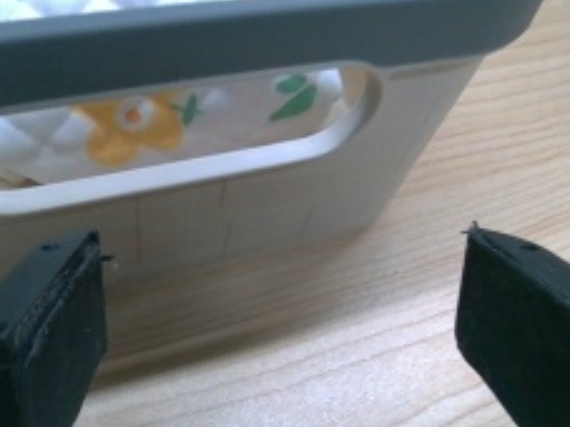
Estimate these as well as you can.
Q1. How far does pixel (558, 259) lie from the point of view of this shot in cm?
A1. I'd say 9.0 cm.

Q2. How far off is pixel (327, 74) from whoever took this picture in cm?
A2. Roughly 14.3 cm.

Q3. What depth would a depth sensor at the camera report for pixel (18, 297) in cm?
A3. 7.1 cm, roughly.

